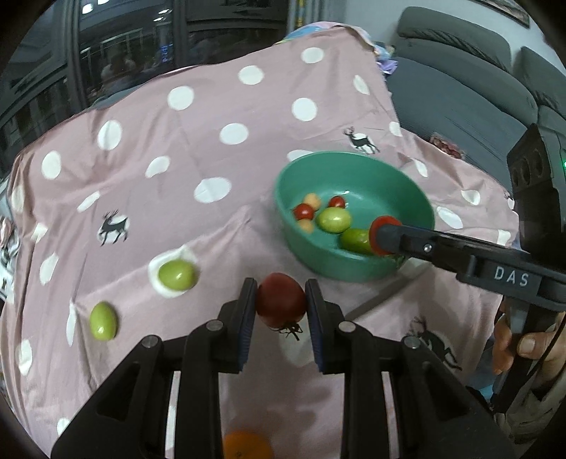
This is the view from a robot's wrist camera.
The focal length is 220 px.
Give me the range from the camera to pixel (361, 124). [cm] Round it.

Approximately 53 centimeters.

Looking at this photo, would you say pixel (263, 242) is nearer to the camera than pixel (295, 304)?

Nope.

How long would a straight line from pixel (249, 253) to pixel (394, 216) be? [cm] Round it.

Approximately 23 centimeters.

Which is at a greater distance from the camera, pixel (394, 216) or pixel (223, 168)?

Pixel (223, 168).

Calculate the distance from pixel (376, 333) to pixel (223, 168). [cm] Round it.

Approximately 38 centimeters.

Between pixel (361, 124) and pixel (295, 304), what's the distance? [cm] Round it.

Approximately 58 centimeters.

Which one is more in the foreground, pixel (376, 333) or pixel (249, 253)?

Pixel (376, 333).

